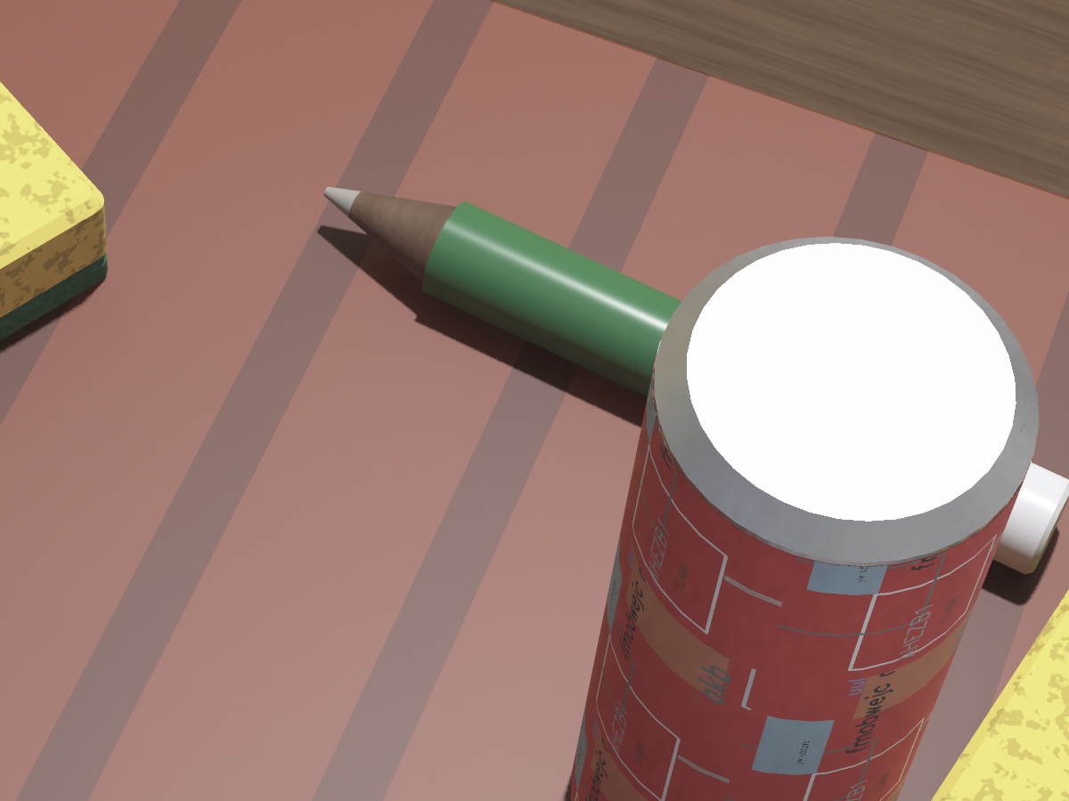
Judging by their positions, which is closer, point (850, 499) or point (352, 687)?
point (850, 499)

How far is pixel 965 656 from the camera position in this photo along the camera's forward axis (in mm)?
571

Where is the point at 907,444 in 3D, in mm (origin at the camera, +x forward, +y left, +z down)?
(433, -50, 6)

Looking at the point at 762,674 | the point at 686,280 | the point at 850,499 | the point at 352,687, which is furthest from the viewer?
the point at 686,280

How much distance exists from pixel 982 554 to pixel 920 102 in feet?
3.33

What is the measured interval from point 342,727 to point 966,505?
0.519 ft

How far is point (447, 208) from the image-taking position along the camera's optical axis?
23.43 inches

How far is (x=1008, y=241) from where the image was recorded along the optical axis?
0.62m

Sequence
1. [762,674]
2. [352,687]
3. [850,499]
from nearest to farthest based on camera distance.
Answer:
[850,499] < [762,674] < [352,687]

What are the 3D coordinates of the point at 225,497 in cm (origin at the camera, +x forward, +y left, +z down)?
(57.6, 5.5, 1.7)

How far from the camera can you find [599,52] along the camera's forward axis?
0.64 metres

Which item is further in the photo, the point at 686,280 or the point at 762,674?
the point at 686,280

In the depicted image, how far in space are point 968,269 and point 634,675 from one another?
164 millimetres

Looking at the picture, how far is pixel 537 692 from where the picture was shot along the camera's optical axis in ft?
1.84

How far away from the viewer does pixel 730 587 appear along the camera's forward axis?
0.44 metres

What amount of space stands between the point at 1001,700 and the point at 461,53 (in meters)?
0.18

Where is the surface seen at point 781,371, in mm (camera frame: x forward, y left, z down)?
(438, -33, -4)

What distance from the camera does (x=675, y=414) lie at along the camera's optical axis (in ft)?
1.43

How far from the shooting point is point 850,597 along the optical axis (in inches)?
17.14

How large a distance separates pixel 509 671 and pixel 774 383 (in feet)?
0.46

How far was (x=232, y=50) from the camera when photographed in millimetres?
631

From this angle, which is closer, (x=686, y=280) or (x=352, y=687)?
(x=352, y=687)

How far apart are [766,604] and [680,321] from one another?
4.0 cm
